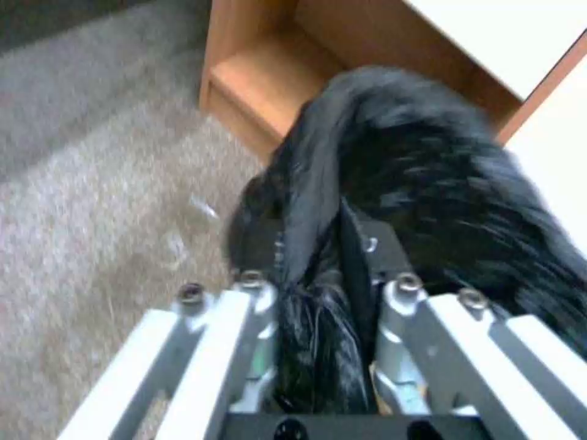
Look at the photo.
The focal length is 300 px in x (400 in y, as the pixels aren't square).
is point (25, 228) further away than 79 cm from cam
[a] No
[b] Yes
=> [a]
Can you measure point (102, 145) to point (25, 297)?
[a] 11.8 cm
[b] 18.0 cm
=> [b]
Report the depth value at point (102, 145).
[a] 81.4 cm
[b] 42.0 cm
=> [b]
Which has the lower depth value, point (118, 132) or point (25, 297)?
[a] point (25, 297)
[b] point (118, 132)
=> [a]
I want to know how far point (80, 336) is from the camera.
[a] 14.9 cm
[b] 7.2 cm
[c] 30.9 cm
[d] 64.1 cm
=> [c]
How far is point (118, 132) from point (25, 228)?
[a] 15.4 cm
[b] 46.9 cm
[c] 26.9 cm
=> [a]
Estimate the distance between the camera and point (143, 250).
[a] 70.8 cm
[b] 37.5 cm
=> [b]
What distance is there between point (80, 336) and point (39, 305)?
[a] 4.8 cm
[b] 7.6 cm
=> [a]
